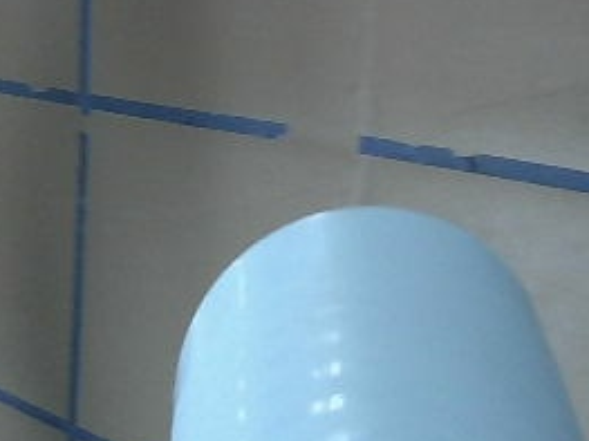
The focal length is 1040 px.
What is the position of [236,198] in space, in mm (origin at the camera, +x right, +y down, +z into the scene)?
(-35, -14, 629)

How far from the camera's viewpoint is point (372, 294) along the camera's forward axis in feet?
0.493

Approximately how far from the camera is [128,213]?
2.275ft

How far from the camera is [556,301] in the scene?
497 mm

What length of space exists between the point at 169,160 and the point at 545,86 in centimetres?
26.6

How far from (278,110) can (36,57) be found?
0.233 meters

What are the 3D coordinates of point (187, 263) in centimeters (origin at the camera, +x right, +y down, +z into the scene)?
(-6.8, 2.7, 66.2)

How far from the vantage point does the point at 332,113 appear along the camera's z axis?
0.574m

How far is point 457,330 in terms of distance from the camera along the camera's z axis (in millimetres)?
144

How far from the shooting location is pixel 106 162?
27.72 inches

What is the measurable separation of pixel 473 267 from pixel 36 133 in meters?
0.632

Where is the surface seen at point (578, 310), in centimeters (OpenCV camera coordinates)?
(13.4, 4.2, 48.9)

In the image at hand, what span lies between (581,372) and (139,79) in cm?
34.0

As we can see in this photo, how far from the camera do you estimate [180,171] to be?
65.7 centimetres

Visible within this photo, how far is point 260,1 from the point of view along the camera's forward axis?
60.0 cm

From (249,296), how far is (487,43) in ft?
1.225

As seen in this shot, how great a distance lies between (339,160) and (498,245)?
0.352 ft

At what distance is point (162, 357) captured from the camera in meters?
0.685
